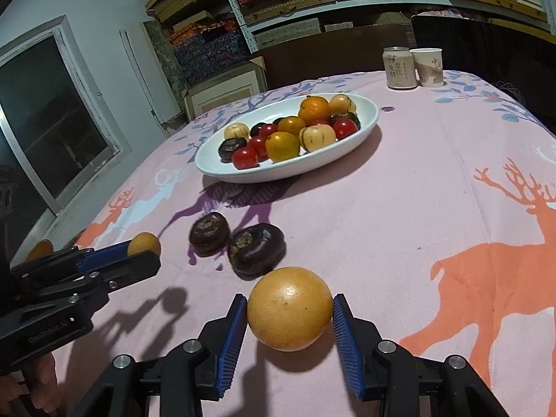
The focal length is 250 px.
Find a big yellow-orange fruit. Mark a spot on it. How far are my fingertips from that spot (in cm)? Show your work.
Where the fingertips would meet: pixel (293, 306), depth ≈ 12.9 cm
Big yellow-orange fruit: pixel (290, 305), depth ≈ 10.7 cm
Forward = object depth - fingertip depth = 10.7 - 12.9 = -2.2 cm
Right of the fingertips ≈ -0.2 cm
Down from the fingertips ≈ -0.6 cm
Straight-line distance = √(forward² + right² + down²) = √((-2.2)² + (-0.2)² + (-0.6)²) = 2.3 cm
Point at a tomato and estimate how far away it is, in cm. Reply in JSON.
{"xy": [244, 158], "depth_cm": 27.0}
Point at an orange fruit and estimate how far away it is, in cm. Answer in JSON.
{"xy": [314, 106], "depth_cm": 28.8}
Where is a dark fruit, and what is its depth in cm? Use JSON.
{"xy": [208, 235], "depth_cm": 21.1}
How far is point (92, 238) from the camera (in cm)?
33.7
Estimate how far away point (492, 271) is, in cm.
12.1
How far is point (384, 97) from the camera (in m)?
0.381
